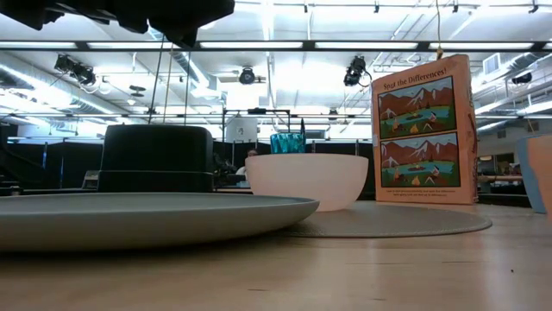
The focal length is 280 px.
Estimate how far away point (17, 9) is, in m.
0.264
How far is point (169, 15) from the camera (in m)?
0.266
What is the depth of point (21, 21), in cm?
27.0
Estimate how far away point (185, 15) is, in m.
0.260
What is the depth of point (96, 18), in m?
0.272
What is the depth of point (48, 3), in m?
0.258
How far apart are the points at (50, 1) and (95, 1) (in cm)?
5.4
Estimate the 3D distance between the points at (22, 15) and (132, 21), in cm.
10.9
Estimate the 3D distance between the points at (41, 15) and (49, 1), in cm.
4.3
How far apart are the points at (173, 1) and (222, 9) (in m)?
0.043
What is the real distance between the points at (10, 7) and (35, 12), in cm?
2.2
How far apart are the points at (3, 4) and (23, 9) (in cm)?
1.5
